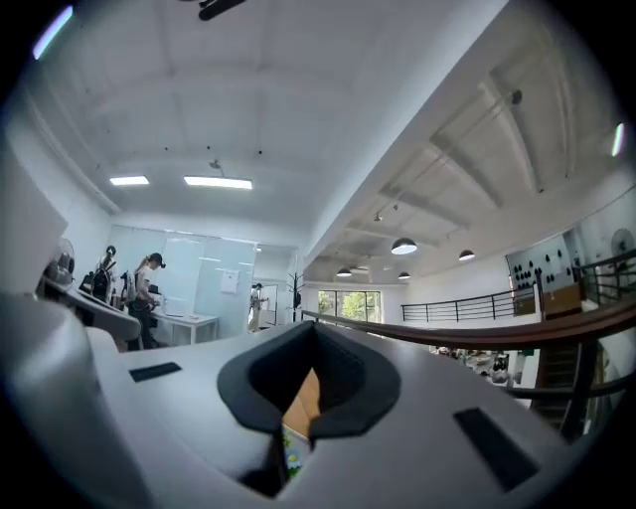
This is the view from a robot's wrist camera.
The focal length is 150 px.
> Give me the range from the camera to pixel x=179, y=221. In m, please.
Around 2.77 metres
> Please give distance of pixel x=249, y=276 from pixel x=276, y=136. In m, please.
Around 2.72 metres
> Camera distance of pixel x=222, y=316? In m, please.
Around 2.50 metres
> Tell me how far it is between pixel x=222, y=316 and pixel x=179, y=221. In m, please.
Around 2.43 metres
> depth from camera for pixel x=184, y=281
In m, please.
Around 2.45 metres
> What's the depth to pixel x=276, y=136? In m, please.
Around 2.22 metres
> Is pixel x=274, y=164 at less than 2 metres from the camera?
No
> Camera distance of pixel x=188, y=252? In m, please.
Around 2.65 metres
